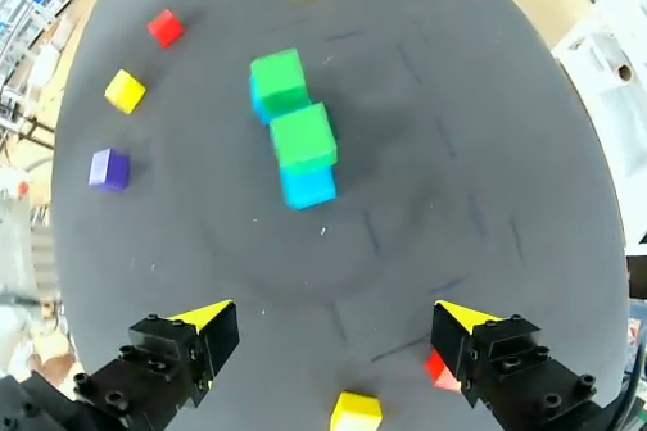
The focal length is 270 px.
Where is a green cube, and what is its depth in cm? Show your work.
Pixel: (301, 132)
Edges: (275, 149), (332, 132)
Size in pixels = √((332 − 275)² + (149 − 132)²) = 59 px
Real size ≈ 3.2 cm
Depth = focal length × real size ÷ size in pixels = 270 × 3.2 ÷ 59 = 14.6 cm
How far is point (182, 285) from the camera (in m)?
0.190
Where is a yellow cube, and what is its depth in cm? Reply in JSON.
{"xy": [357, 414], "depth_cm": 14.8}
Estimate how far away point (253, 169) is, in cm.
20.2
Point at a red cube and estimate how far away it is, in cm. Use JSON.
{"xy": [166, 27], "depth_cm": 19.9}
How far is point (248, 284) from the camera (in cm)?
19.1
